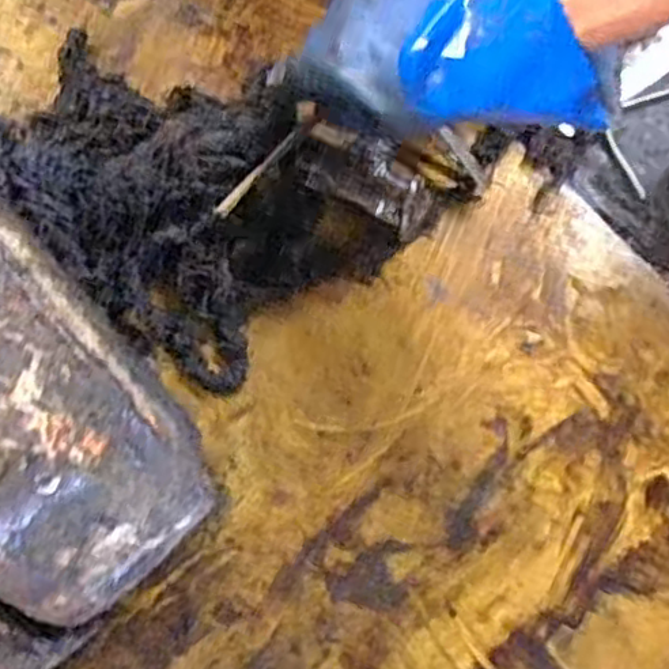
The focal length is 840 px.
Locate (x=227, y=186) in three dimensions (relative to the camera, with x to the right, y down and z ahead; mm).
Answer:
(-74, -102, 578)

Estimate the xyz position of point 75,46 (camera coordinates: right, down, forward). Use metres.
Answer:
(-0.204, -0.227, 0.658)

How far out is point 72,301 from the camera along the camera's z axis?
1.204 feet

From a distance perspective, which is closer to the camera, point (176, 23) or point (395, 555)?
point (395, 555)

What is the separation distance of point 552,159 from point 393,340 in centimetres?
19.1

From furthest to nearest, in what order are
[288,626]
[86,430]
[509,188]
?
[509,188]
[288,626]
[86,430]

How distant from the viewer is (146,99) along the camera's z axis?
0.65 meters

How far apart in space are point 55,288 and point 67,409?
0.05m

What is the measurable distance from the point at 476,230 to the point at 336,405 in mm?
170

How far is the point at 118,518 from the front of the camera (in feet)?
1.24

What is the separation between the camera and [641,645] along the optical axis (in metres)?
0.56

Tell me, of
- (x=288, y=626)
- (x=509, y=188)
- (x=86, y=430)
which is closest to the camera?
(x=86, y=430)

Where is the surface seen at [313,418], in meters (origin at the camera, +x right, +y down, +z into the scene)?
(-0.015, 0.059, 0.595)

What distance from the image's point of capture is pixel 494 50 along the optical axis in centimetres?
44.7

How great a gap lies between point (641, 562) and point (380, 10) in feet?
1.32

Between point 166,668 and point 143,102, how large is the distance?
15.89 inches

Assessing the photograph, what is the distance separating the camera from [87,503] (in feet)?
1.18

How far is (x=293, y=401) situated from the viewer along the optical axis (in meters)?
0.60

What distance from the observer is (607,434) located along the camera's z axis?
1.953 ft

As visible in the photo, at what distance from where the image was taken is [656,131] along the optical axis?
659mm

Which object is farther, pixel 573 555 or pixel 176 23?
pixel 176 23

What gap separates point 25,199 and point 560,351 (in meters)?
0.39

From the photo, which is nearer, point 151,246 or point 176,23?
point 151,246
